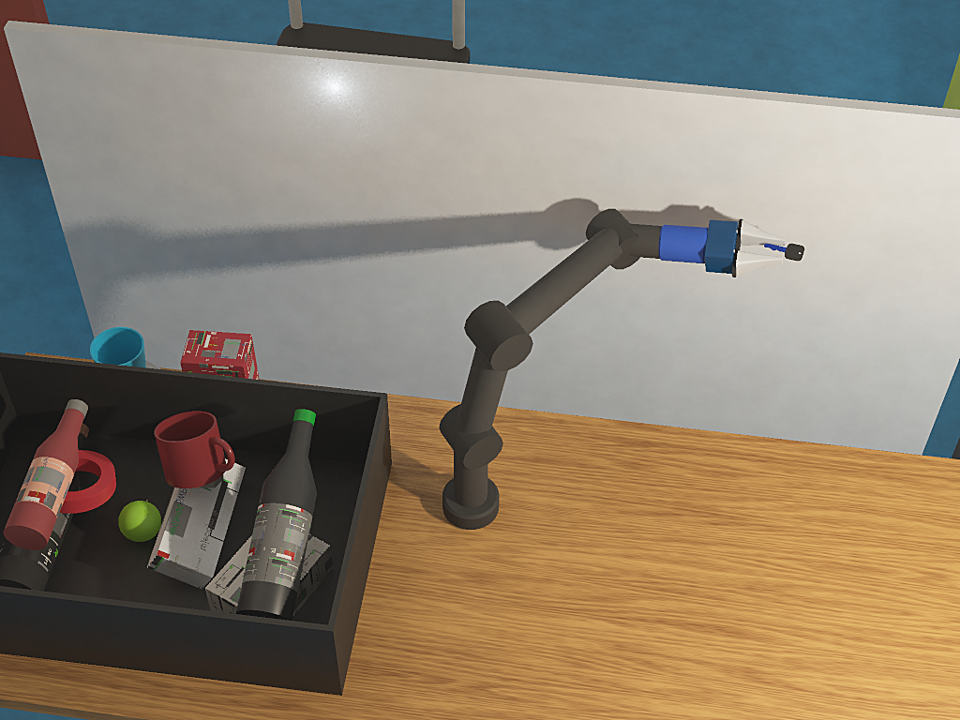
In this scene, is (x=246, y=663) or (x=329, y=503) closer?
(x=246, y=663)

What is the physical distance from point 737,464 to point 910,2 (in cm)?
242.8

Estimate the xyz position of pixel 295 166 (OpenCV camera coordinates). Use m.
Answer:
(-0.296, -0.311, 2.294)

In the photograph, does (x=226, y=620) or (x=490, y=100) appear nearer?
(x=226, y=620)

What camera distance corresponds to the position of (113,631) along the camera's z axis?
189.9cm

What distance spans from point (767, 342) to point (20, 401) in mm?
1229

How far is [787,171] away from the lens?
2158 millimetres

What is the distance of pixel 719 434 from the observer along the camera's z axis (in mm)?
2255

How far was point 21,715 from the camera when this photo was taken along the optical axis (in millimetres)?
2641

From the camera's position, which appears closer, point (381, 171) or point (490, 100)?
point (490, 100)

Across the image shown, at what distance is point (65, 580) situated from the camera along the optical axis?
6.776 feet

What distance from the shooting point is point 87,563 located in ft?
6.839

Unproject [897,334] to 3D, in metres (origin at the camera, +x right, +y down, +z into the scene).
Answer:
(0.697, -0.043, 2.383)

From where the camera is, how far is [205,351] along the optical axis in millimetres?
2144

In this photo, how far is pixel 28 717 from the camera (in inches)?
103.86

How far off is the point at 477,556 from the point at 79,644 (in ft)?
1.880

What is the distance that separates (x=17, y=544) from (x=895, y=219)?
1379 mm
